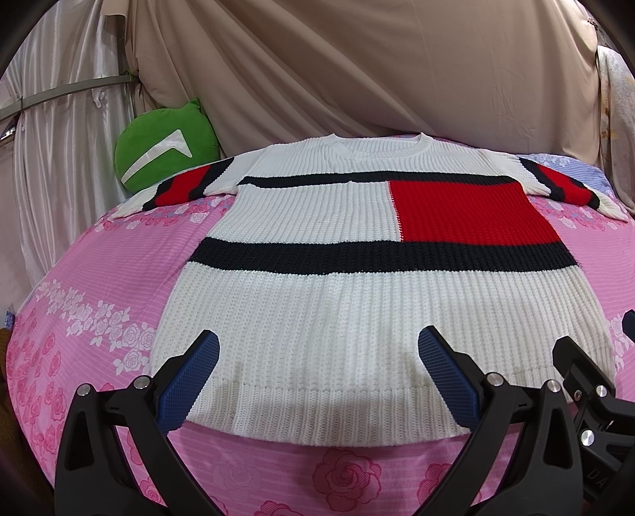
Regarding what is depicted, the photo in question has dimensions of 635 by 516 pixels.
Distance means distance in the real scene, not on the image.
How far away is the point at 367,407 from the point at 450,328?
0.080 m

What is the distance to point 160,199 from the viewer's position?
16.86 inches

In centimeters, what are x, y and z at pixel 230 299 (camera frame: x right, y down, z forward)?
(-7.4, 3.7, 19.7)

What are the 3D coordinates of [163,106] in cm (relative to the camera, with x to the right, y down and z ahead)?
(-49.4, -48.5, 55.0)

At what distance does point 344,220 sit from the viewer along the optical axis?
27.0cm

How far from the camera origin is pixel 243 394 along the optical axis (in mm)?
132

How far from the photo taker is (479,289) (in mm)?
167

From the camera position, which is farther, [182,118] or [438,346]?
[182,118]

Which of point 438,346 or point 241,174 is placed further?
point 241,174

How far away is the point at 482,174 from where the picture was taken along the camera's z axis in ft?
1.079

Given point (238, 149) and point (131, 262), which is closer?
point (131, 262)

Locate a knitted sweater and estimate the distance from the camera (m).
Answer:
(357, 310), 0.176 m

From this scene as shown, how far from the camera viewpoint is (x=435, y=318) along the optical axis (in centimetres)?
15.7

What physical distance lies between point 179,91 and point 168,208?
0.455 m

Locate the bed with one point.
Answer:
(99, 286)

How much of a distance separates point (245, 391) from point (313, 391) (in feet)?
0.145

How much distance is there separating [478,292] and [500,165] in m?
0.358

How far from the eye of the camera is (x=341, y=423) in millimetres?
113

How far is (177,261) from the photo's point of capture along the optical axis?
0.249 metres

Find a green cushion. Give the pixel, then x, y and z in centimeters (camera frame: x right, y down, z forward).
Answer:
(165, 159), at (-44.2, -28.3, 56.3)
